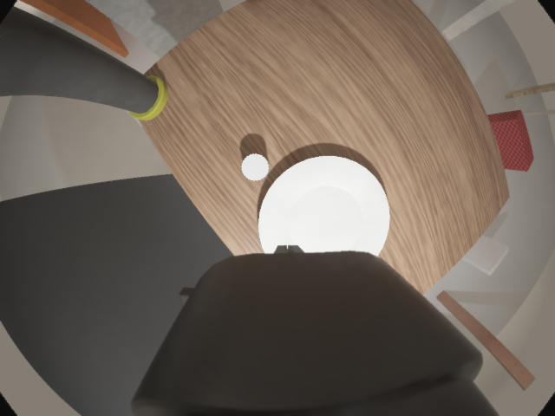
How far is the spot at pixel [118, 124] from me, looking through this camera, in centimeters?
=> Roughly 119.1 cm
Tell me how far into the scene the spot at pixel [181, 189] sits, measured from the camera. Answer in centimeters.
=> Roughly 106.6 cm
Give the depth of the cap located at [255, 167] relative to the camera. Answer in centimeters.
=> Roughly 31.4 cm
Distance of the plate located at [325, 208] from the lens, in centimeters?
=> Roughly 34.8 cm
